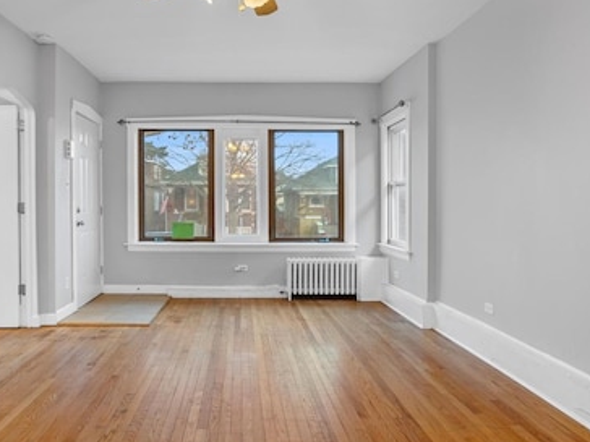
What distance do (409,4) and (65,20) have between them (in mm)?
2727

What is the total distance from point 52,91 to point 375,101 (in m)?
3.80

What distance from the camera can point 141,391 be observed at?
3153mm

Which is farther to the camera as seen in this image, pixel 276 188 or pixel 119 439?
pixel 276 188

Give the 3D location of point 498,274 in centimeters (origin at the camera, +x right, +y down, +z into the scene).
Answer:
(144, 38, 392)

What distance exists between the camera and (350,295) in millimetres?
6377

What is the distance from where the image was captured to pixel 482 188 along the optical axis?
416 centimetres

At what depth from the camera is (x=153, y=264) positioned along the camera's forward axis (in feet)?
20.6

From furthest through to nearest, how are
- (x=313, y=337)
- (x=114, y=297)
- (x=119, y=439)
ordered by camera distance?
1. (x=114, y=297)
2. (x=313, y=337)
3. (x=119, y=439)

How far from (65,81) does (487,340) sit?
4.43 m

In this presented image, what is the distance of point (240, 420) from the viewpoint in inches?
110

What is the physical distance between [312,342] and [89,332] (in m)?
1.99

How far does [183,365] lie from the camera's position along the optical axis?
3.69 meters

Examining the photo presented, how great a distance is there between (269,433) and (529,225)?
213cm

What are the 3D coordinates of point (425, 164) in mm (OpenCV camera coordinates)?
(1224, -546, 5092)

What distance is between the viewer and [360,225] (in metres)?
6.55

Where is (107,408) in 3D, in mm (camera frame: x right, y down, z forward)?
(-1071, 1071, 2863)

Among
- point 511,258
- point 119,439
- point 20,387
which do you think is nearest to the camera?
point 119,439

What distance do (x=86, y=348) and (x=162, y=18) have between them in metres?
2.75

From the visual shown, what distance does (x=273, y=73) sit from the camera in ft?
19.4

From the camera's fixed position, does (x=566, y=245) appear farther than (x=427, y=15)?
No

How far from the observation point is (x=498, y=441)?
2679mm

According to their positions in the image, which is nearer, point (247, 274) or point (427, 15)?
point (427, 15)
